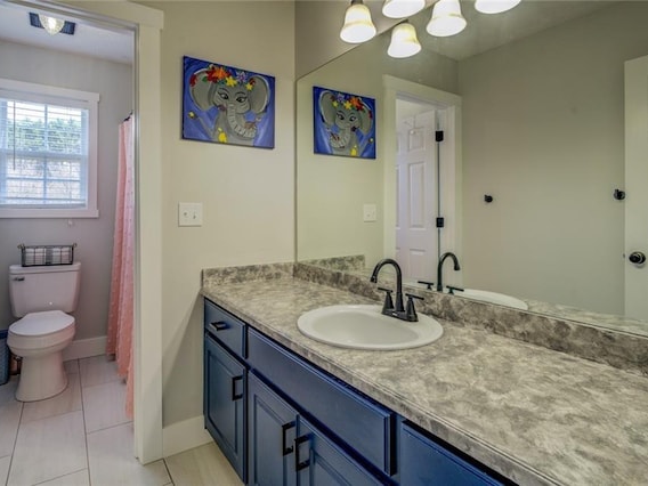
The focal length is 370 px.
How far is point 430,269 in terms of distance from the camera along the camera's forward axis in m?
1.44

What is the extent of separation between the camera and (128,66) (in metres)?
2.98

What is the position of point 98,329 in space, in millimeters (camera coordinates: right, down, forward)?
(-1841, 703, 2960)

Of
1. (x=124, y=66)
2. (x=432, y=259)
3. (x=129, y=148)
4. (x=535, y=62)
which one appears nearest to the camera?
(x=535, y=62)

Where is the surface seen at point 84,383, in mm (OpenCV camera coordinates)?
(-1631, 961, 2468)

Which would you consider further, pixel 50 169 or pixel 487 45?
pixel 50 169

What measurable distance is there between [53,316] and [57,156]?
123cm

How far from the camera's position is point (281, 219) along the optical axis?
206 centimetres

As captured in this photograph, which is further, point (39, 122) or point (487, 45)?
point (39, 122)

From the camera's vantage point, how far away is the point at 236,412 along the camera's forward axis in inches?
57.5

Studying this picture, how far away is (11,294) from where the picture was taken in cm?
249

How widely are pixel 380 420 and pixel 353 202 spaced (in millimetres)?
1263

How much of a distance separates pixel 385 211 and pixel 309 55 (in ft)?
3.16

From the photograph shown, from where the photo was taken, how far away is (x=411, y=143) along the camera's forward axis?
153 centimetres

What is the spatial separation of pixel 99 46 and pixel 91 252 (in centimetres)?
155

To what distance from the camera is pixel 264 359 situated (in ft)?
4.09

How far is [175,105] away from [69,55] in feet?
5.94

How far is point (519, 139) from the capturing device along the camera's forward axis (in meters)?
1.16

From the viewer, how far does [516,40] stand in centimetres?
117

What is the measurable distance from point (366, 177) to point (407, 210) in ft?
1.15

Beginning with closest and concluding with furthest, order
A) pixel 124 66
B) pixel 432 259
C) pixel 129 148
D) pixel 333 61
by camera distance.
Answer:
pixel 432 259
pixel 333 61
pixel 129 148
pixel 124 66

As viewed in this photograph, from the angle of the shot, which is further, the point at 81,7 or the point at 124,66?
the point at 124,66

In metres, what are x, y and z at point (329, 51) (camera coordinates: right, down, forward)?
(0.02, -0.96, 1.86)
